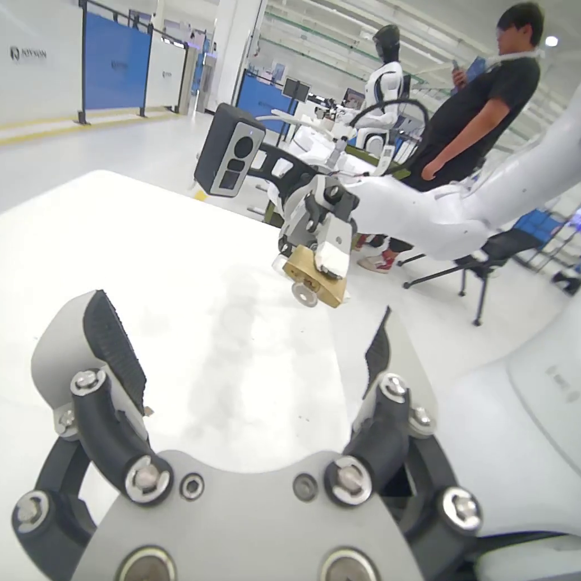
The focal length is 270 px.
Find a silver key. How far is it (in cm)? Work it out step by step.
Position in the image: (305, 293)
Edge pixels: (292, 285), (316, 304)
Size in the image = √((316 − 292)² + (304 − 285)²) = 31 px
Physical size ≈ 1.9 cm
Distance from the camera = focal length × physical size / size in the image = 270 × 1.9 / 31 = 16.5 cm
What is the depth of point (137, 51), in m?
3.195
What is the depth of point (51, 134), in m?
2.329
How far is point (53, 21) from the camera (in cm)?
194.6
